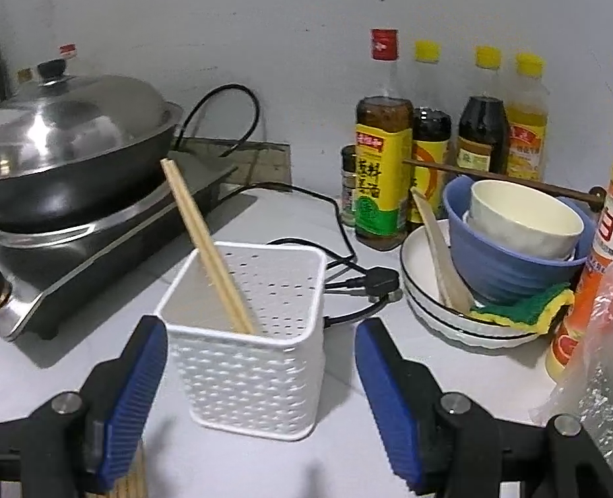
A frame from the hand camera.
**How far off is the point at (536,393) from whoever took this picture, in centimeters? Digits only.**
30.6

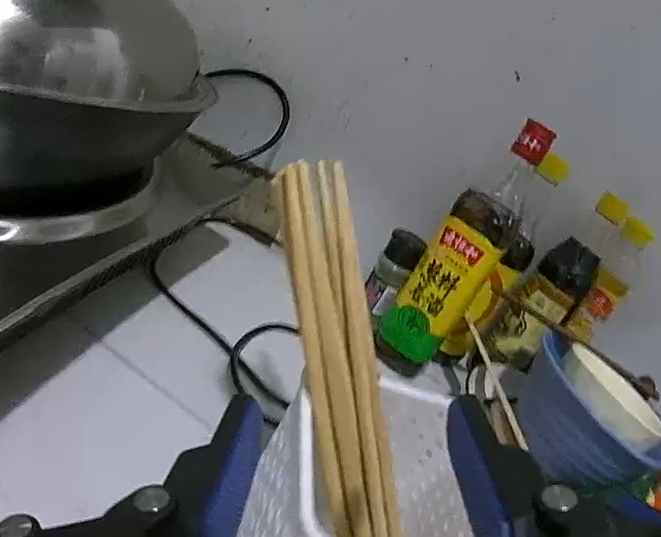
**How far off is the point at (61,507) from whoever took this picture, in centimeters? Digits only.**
19.6

